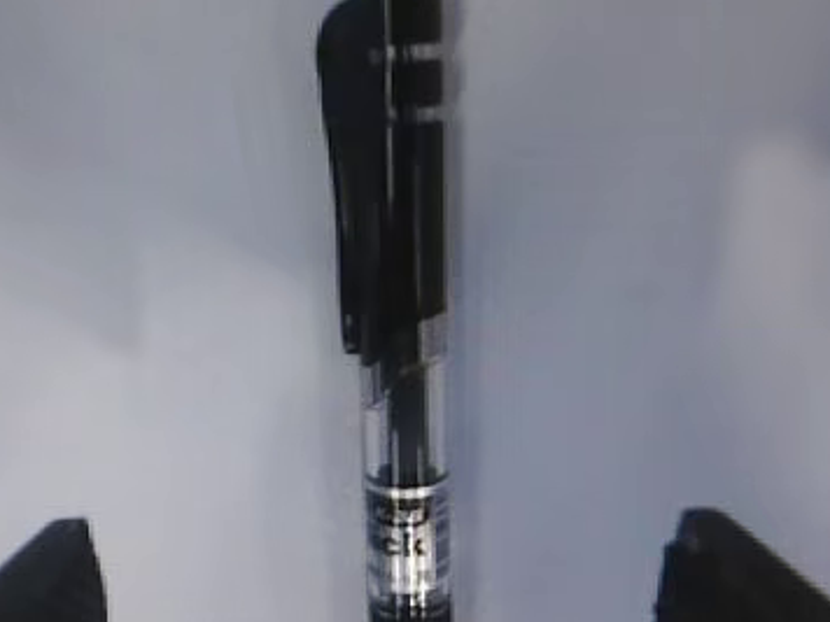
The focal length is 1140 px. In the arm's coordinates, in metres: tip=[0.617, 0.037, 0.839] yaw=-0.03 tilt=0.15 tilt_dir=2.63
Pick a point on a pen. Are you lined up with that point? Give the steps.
Pen: at (383, 36)
Spot straight below the gripper: (402, 410)
Offset right in the image ≈ -0.003 m
Offset up in the image ≈ 0.049 m
Image right, in the arm's axes = (cos(yaw), sin(yaw)) = (cos(-0.03), sin(-0.03)) = (1.000, -0.030)
Image up, in the arm's axes = (-sin(yaw), cos(yaw)) = (0.030, 1.000)
Move = offset right × image right + offset up × image up = -0.003 × (1.000, -0.030) + 0.049 × (0.030, 1.000) = (-0.002, 0.049) m
Target = tip + move = (0.617, 0.037) + (-0.002, 0.049) = (0.615, 0.086) m
Distance to move = √((-0.002)² + 0.049²) = 0.049 m
Lined up (within 0.02 m)? 0.049 ≥ 0.02, so no
